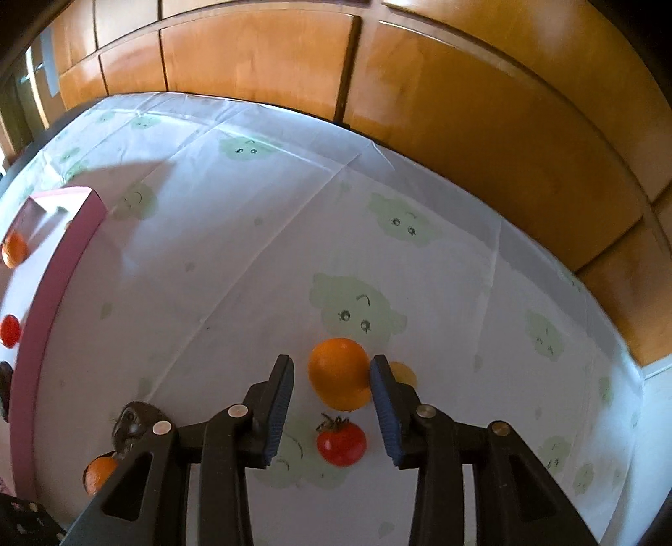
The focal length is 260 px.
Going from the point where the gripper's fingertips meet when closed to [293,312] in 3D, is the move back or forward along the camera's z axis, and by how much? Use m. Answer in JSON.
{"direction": "forward", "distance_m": 0.027}

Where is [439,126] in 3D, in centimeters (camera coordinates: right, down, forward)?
(11.5, -17.7, 21.2)

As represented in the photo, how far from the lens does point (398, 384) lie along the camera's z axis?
9.3cm

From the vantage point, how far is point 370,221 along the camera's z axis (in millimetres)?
196

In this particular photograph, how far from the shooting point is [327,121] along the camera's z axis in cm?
26.8

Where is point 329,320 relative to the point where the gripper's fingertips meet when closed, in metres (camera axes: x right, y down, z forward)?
(-0.002, -0.020, 0.029)

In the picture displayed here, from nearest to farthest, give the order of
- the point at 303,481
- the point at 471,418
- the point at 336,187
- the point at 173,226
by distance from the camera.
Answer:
the point at 303,481, the point at 471,418, the point at 173,226, the point at 336,187

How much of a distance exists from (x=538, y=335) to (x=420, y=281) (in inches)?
5.30

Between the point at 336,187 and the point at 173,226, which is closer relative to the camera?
the point at 173,226

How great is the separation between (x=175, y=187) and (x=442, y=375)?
25.8cm

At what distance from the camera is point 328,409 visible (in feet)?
0.45

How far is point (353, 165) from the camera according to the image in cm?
22.2

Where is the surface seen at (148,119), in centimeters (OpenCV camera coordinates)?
(-25.9, -24.7, 23.3)

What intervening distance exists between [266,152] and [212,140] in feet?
0.23

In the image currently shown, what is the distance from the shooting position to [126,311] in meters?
0.13

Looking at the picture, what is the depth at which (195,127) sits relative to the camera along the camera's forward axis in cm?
22.5

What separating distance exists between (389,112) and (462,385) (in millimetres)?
274

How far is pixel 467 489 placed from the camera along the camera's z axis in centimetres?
12.1

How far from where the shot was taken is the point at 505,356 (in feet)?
0.55

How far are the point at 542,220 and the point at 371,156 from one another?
0.22 m

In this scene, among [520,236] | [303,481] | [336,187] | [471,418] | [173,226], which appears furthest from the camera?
[520,236]

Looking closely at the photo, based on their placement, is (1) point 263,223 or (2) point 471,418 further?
(1) point 263,223

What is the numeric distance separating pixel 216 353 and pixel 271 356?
0.03 m

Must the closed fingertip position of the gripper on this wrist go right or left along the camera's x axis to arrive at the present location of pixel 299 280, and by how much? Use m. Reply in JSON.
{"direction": "left", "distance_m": 0.021}

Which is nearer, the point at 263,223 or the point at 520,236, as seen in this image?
the point at 263,223

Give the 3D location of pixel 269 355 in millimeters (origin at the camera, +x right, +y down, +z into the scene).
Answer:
(-36, 35, 144)

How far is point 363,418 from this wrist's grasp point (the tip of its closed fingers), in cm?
4.0
